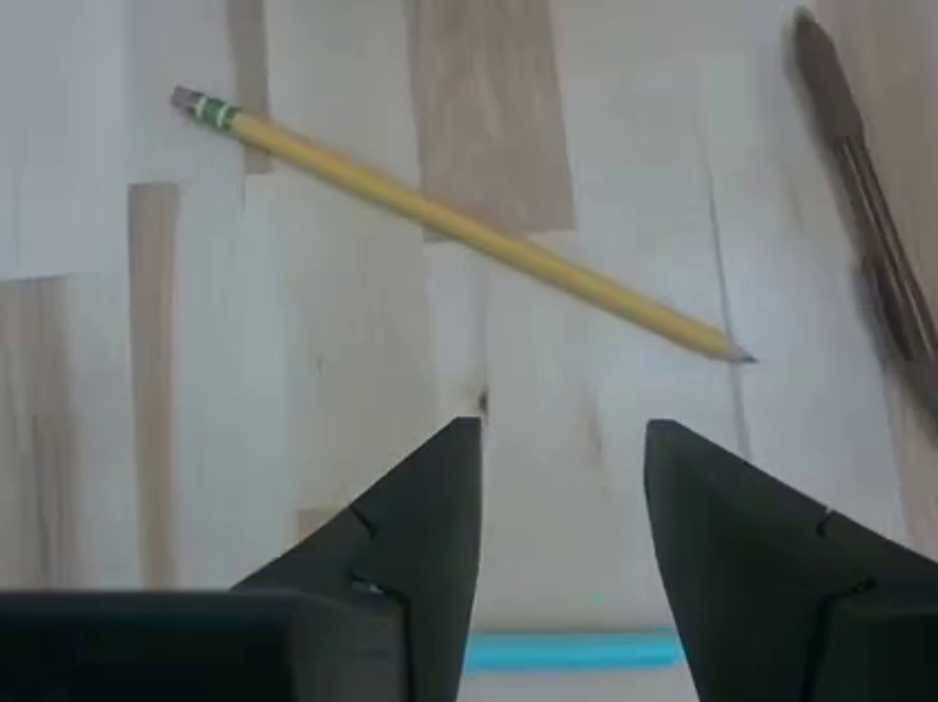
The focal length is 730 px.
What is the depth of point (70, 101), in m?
0.22
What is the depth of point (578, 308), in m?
0.22
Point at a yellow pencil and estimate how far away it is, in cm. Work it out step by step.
Location: (357, 179)
Endpoints: (175, 93), (749, 360)
Span in the image = sqrt((749 - 175)^2 + (360 - 93)^2) = 633 px
True span: about 19.2 cm
Depth = focal length * true span / span in the image = 730 * 19.2 / 633 = 22.1 cm
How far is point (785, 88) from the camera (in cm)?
23.2
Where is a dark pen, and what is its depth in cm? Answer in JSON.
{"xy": [892, 284], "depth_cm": 22.2}
